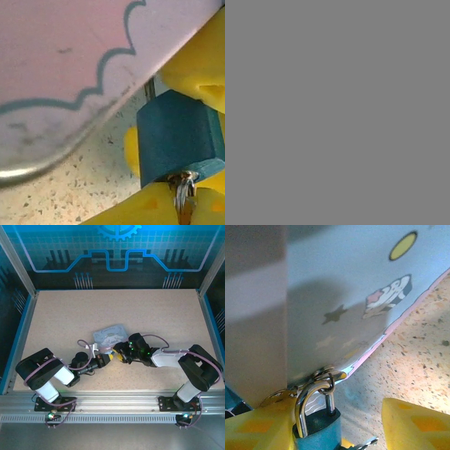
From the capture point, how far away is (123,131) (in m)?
0.195

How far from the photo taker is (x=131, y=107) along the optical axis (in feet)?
0.674

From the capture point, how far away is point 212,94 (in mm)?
88

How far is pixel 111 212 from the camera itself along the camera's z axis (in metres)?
0.080

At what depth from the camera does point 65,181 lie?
15.8 cm

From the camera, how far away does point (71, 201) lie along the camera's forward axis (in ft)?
0.518

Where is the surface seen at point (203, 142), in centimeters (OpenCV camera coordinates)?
(2.3, 0.8, 8.9)

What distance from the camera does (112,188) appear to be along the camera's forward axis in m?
0.179

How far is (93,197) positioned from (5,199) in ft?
0.145

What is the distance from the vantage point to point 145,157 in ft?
0.322

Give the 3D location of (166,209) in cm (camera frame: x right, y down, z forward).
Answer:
(1.2, 2.1, 7.9)

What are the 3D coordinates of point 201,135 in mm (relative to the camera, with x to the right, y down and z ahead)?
(23, 6, 90)

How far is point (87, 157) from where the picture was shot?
0.171m
